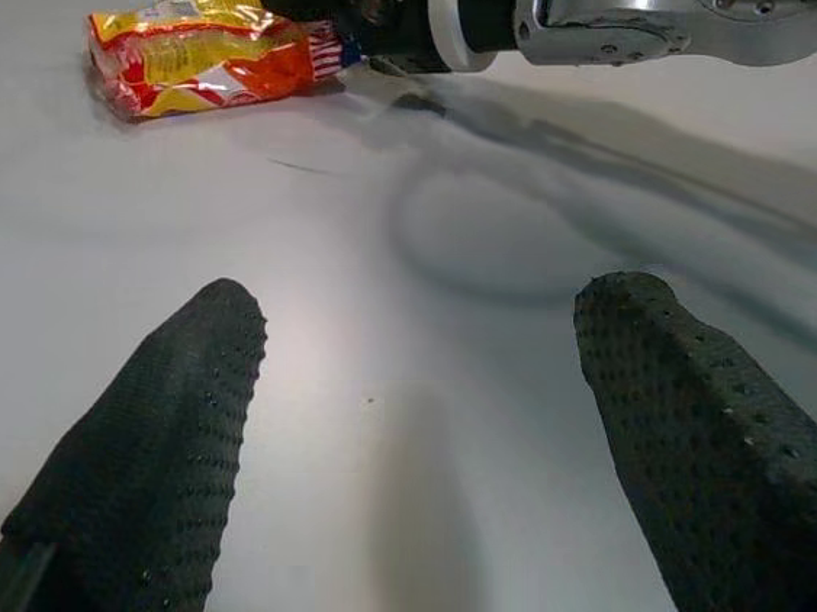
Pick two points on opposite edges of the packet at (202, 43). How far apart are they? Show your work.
Real size: about 10.2 cm
Endpoints: (92, 62), (317, 24)
Apparent size = sqrt((317 - 92)^2 + (62 - 24)^2) = 228 px
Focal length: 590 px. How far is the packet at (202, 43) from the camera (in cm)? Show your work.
Depth = focal length * real size / apparent size = 590 * 10.2 / 228 = 26.4 cm
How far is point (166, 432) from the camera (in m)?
0.064
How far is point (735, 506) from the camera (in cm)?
6.1
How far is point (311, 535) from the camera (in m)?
0.126
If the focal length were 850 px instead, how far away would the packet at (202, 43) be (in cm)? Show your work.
Depth = focal length * real size / apparent size = 850 * 10.2 / 228 = 38.0 cm
